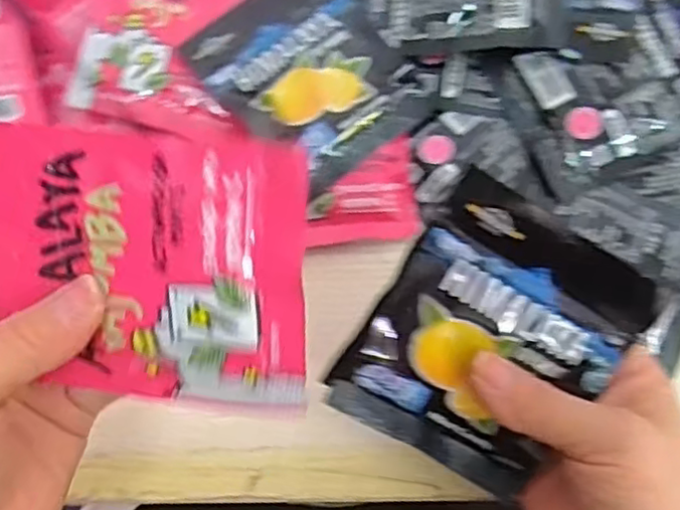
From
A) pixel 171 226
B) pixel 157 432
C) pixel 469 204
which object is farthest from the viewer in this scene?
pixel 157 432

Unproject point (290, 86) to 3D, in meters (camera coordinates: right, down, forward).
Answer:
(-0.024, -0.083, 0.342)

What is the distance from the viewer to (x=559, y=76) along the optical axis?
341 millimetres

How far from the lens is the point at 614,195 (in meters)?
0.334

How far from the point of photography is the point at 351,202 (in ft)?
1.134

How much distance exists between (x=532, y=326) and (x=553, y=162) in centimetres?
11.8

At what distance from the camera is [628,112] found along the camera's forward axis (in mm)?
337

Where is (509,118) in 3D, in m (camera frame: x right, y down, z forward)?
(0.087, -0.070, 0.348)

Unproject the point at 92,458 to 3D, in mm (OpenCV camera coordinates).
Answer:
(-113, 93, 311)

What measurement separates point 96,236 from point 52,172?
2.3 centimetres

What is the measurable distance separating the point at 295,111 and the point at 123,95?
0.089m

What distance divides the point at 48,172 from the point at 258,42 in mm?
173

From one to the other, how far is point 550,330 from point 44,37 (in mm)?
293

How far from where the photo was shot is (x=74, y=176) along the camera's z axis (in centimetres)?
21.0

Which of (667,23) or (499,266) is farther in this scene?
(667,23)

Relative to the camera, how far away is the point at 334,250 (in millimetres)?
343

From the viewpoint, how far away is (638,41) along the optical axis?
13.54 inches

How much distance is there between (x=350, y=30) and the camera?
14.00 inches

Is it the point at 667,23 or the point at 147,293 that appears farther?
the point at 667,23

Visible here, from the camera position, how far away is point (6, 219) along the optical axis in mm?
219

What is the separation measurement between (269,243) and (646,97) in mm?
232

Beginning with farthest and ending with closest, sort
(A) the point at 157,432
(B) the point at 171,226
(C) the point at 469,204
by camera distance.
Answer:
(A) the point at 157,432, (C) the point at 469,204, (B) the point at 171,226

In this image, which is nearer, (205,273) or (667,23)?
(205,273)
